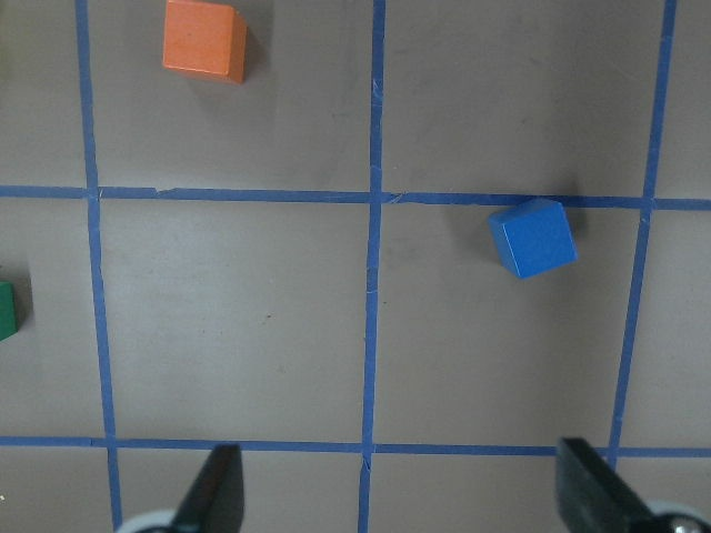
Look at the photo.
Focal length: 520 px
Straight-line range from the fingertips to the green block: 17.5in.
